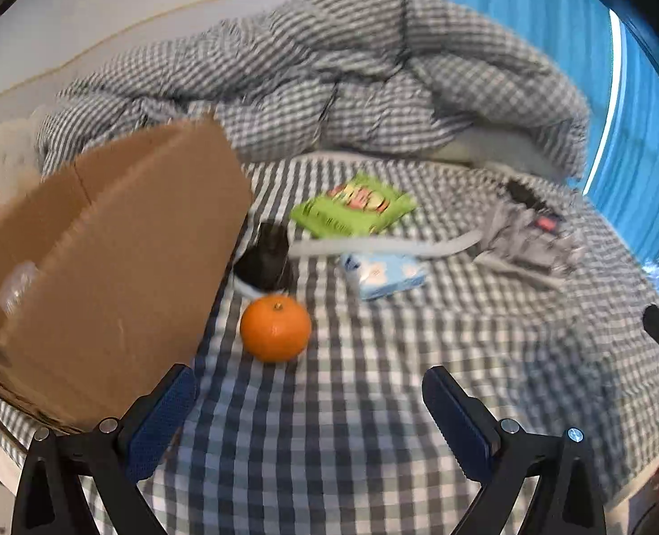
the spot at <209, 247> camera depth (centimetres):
19.8
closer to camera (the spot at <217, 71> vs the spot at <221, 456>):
spot at <221, 456>
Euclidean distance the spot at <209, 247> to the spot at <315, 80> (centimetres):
40.3
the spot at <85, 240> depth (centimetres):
8.8
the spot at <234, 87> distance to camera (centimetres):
44.4
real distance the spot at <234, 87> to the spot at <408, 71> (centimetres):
34.1
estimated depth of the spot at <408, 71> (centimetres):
42.6
